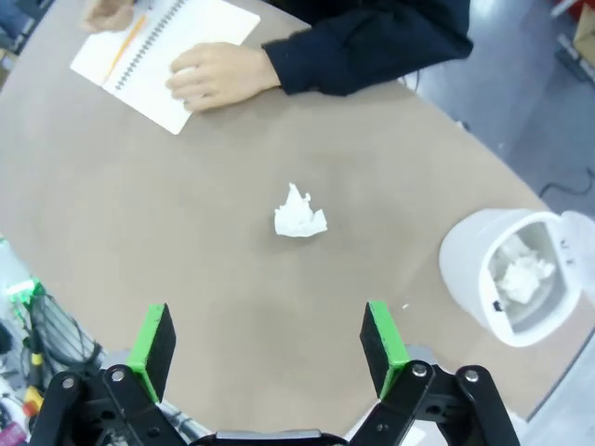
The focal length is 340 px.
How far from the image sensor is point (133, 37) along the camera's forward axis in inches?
16.98

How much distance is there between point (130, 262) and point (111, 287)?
2.34 inches

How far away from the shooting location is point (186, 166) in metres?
0.441

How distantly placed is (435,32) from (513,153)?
1.172 metres

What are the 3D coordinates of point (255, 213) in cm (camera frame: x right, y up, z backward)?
(-5.5, 2.3, -43.7)

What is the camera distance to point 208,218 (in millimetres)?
444

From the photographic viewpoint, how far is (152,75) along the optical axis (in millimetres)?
434

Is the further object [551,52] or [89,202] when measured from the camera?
[551,52]

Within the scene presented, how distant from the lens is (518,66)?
1.182 m

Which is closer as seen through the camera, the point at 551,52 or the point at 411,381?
the point at 411,381

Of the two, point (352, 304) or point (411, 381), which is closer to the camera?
point (411, 381)

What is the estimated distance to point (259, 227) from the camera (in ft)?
1.438

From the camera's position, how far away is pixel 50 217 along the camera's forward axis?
0.470 m

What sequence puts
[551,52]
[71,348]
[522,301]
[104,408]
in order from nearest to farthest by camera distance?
[104,408]
[522,301]
[71,348]
[551,52]

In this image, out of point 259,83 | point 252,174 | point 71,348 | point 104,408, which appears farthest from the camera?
point 71,348

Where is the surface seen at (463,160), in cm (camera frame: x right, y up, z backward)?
(22.0, 9.4, -40.7)

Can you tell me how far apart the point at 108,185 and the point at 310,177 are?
0.304 metres

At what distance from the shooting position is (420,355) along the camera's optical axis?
10.7 centimetres

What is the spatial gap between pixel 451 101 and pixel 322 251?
114.1 centimetres

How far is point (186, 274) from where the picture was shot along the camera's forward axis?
0.454 m

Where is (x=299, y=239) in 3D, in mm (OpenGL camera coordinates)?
(3, -10, -435)

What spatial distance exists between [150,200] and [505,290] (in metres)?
0.471

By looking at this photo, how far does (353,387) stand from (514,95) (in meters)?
1.422
